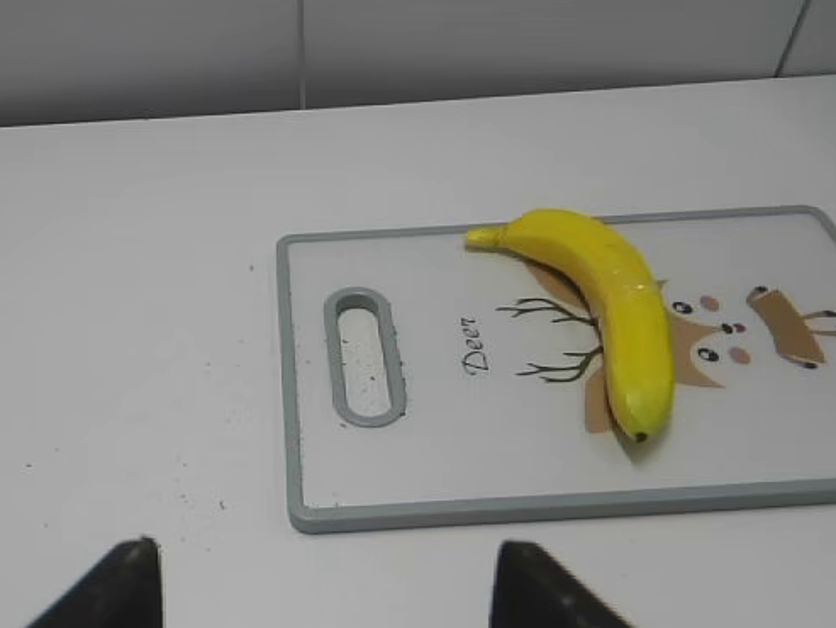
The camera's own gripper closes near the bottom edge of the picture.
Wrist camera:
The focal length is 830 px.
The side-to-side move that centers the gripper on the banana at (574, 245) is 0.155 m right.
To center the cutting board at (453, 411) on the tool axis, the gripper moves 0.076 m right and 0.105 m down.
